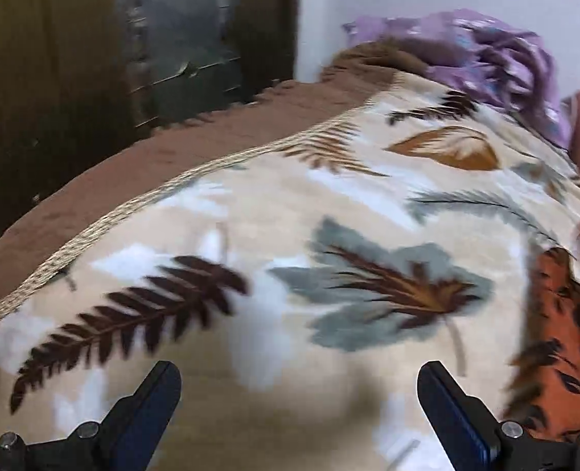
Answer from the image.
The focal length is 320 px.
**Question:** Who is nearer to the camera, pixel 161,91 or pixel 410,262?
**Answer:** pixel 410,262

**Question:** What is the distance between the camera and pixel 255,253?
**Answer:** approximately 22.3 centimetres

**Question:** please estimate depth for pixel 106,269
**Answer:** approximately 20.6 centimetres

